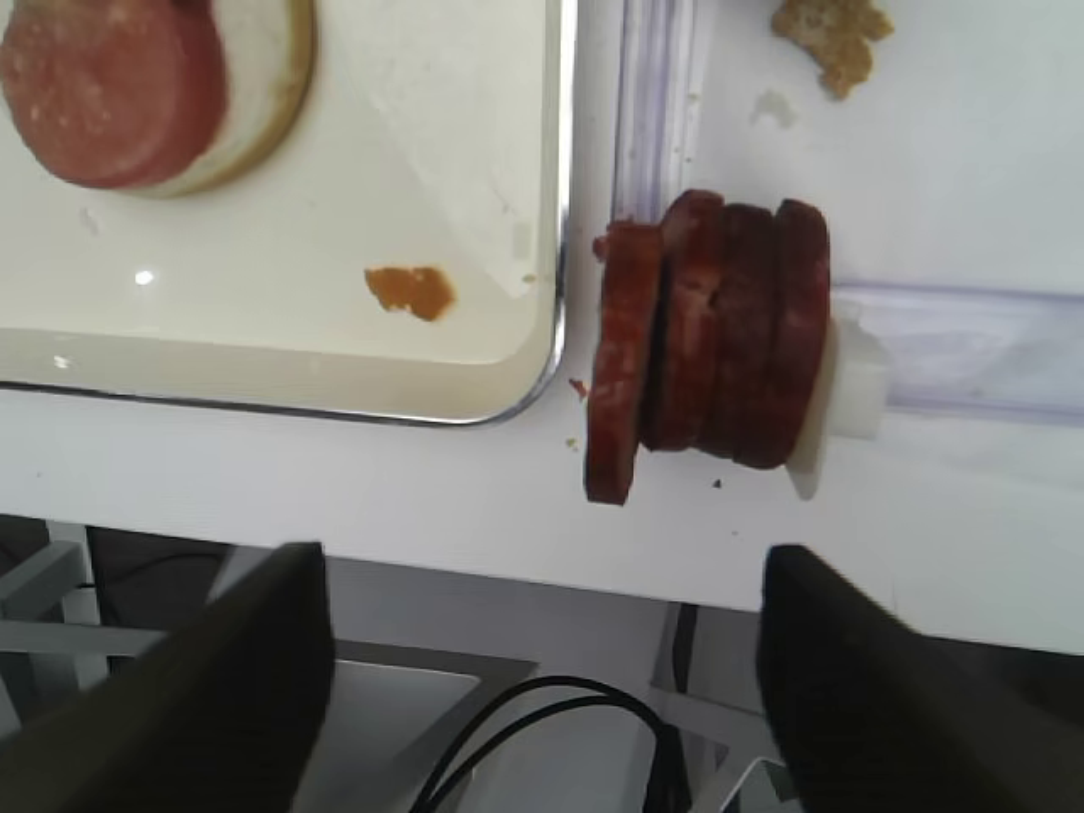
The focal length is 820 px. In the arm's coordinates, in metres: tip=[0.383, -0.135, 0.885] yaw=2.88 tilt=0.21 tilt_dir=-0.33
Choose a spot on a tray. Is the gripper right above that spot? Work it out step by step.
Tray: pixel (553, 219)
Where the gripper would land: (594, 467)
Offset right in the image ≈ -0.024 m
Offset up in the image ≈ 0.035 m
Image right, in the arm's axes = (cos(yaw), sin(yaw)) = (cos(2.88), sin(2.88)) = (-0.966, 0.259)
Image up, in the arm's axes = (-sin(yaw), cos(yaw)) = (-0.259, -0.966)
Move = offset right × image right + offset up × image up = -0.024 × (-0.966, 0.259) + 0.035 × (-0.259, -0.966) = (0.014, -0.040) m
New position = tip + move = (0.383, -0.135) + (0.014, -0.040) = (0.397, -0.175) m
Distance to move = √(0.014² + (-0.040)²) = 0.042 m
Lined up (within 0.02 m)? 0.042 ≥ 0.02, so no
